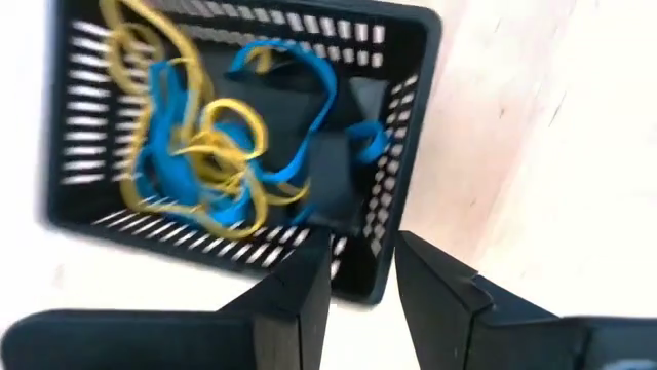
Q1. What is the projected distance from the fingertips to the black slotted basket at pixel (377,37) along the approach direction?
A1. 1.6 inches

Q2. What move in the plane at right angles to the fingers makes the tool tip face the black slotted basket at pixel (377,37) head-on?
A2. Right: 0.3 inches / up: 2.6 inches

